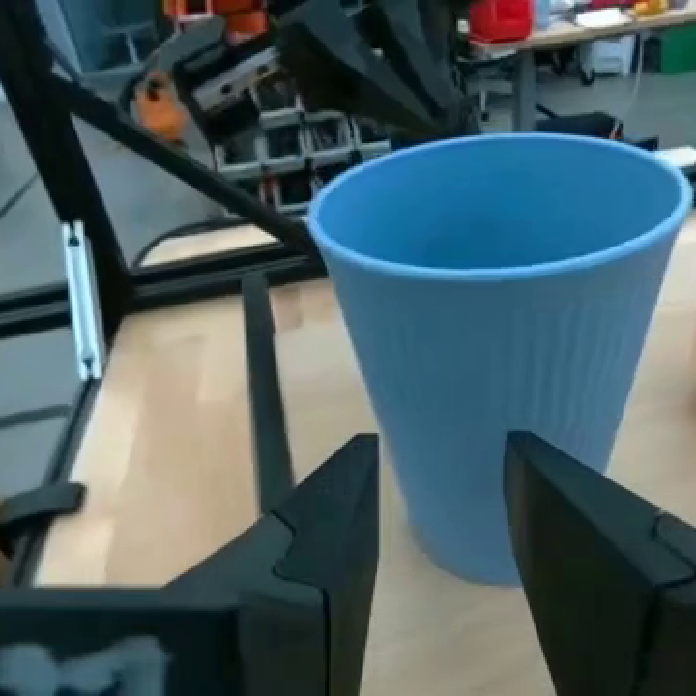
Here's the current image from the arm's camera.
Query: What is the true length of the blue cup, not its size in pixels, in centimetres? Use a full sentence.
Result: Measured end to end, the blue cup is approximately 10.2 cm.
Query: I'd like to know the width of the blue cup. I need it in centimetres. Use a full sentence.
Result: Side to side, the width of the blue cup is about 6.5 cm.
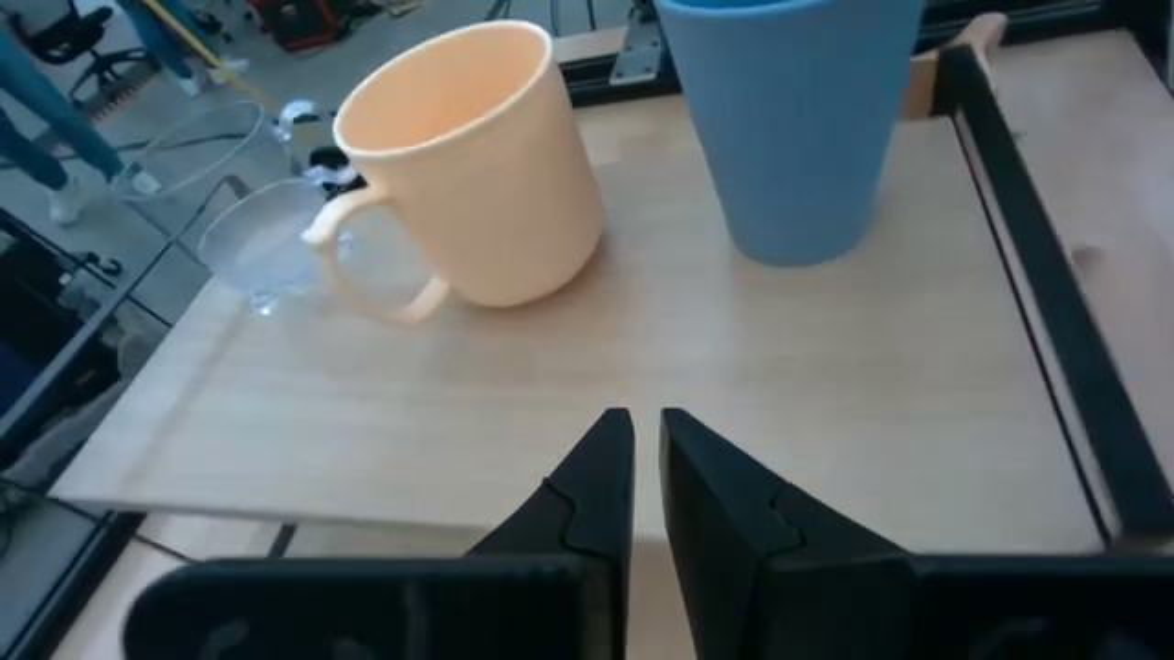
Query: I'd like to know the width of the peach handled mug. I need it in centimetres. Use a full sentence.
Result: Side to side, the width of the peach handled mug is about 10.1 cm.
